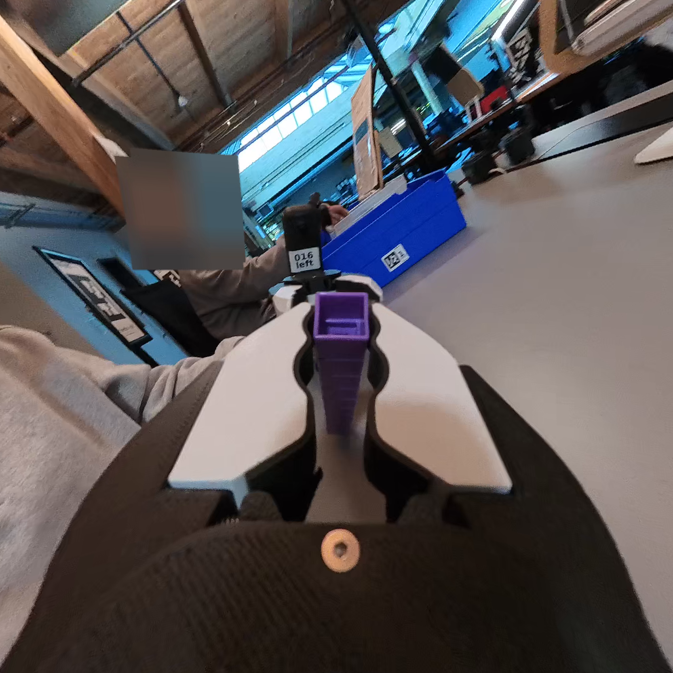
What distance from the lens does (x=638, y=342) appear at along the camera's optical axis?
183 millimetres

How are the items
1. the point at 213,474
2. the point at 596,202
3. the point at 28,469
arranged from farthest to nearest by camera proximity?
the point at 596,202 > the point at 28,469 > the point at 213,474

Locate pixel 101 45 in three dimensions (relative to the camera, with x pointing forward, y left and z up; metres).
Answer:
(3.142, 2.299, 2.855)

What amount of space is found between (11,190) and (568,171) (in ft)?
18.438

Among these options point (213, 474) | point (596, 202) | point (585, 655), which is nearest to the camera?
point (585, 655)

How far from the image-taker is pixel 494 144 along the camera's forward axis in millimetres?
718

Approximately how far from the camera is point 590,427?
0.540 feet

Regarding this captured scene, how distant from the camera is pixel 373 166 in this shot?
50.79 inches

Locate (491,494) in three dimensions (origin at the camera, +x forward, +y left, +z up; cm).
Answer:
(6.4, -3.0, -3.1)

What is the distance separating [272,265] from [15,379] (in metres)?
0.775

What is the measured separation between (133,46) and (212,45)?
110.9 cm

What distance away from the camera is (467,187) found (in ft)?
2.616

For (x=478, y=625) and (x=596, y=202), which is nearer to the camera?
(x=478, y=625)

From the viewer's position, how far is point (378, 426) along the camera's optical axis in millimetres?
77

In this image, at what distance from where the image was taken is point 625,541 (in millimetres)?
124

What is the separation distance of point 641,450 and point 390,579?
0.523 feet

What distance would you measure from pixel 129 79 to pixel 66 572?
541.4cm

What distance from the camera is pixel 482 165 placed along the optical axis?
0.715 m

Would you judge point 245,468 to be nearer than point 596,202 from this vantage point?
Yes

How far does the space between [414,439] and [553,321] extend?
0.734 ft

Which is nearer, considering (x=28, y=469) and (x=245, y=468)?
(x=245, y=468)

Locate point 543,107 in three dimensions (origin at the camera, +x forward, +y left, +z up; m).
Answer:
(1.883, -1.247, 1.379)

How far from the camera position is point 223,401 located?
8.3 cm
